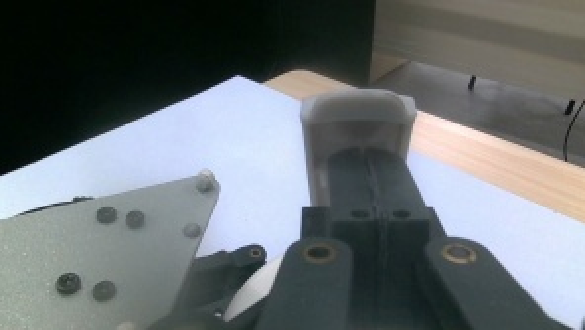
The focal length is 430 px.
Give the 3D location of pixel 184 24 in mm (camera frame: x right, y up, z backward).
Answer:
(-201, 265, -820)

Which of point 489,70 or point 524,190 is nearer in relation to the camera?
point 524,190

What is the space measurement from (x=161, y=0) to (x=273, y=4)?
0.29m

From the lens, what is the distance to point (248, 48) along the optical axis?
3.149 ft

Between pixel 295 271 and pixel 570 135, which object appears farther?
pixel 570 135

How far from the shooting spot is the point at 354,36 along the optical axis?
1.26m

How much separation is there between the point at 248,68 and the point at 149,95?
0.25 m

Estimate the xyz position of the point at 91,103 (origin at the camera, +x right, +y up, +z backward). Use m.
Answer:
(-0.337, 0.104, -0.748)

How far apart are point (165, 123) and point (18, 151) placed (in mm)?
361

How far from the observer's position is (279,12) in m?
0.99

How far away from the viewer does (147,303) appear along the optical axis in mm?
90

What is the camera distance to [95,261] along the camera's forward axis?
10.1 cm

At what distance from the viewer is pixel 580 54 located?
116.2 centimetres

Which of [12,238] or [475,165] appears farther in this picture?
[475,165]

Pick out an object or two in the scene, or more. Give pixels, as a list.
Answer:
- white cap (356, 109)

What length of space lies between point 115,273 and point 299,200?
25.1cm

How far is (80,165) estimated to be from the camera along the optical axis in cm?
42.2

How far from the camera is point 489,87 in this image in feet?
6.17
